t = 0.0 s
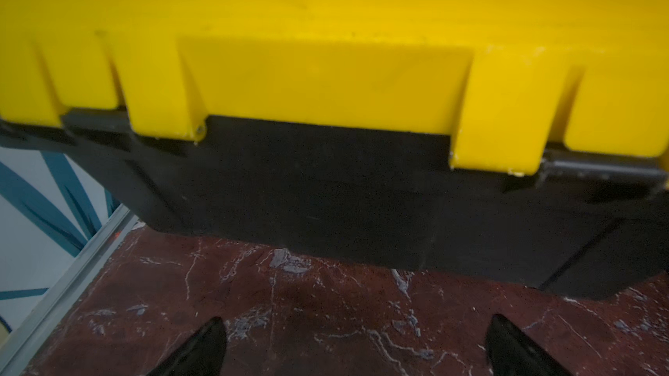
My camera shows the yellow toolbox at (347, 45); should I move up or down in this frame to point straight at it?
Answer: up
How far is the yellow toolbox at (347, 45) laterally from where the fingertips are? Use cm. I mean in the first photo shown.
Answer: left by 0.2 centimeters
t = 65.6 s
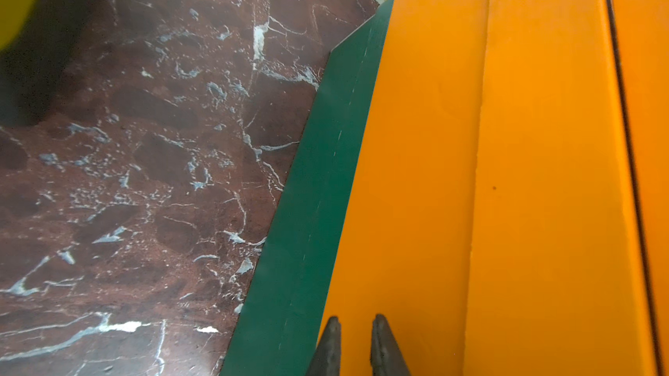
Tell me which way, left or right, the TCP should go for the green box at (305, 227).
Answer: left
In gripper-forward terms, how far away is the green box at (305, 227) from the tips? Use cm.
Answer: 9.8 centimeters
